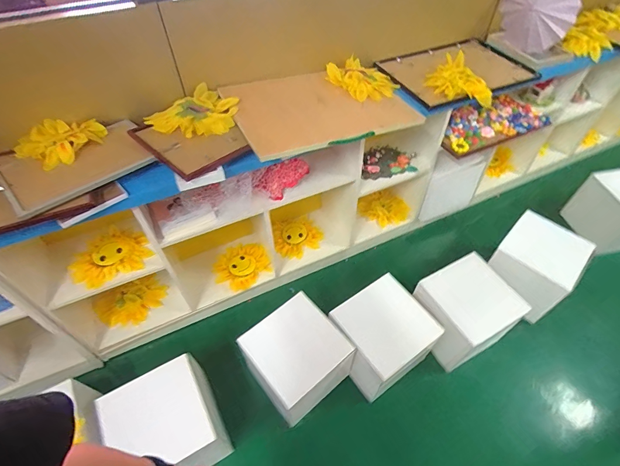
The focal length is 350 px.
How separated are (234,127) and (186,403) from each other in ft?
2.956

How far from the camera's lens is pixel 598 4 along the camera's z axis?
1.775 metres

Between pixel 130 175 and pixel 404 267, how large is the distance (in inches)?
56.96

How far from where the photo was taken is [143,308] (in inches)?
62.80

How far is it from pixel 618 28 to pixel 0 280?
263.3 cm

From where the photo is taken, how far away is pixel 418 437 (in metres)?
1.431

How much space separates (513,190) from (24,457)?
2411mm

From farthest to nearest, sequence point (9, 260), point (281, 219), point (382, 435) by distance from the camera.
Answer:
point (281, 219)
point (382, 435)
point (9, 260)

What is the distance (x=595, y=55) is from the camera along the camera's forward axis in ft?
4.898

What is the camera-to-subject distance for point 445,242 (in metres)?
1.935

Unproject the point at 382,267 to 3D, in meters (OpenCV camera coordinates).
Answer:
(0.401, 0.190, 1.951)

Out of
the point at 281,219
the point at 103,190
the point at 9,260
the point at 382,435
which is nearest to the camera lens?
the point at 103,190

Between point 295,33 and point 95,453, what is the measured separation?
1514mm

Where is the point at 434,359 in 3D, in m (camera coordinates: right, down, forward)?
(0.522, 0.532, 1.477)

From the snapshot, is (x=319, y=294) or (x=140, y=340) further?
(x=319, y=294)

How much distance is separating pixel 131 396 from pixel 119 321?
18.83 inches

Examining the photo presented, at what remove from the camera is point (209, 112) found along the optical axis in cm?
117.0

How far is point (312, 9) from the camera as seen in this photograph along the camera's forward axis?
1340mm

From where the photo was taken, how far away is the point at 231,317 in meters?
1.719

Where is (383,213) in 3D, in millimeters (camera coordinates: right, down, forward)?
(384, -100, 1840)

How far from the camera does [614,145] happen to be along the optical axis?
220.6 cm

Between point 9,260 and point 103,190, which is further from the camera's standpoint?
point 9,260
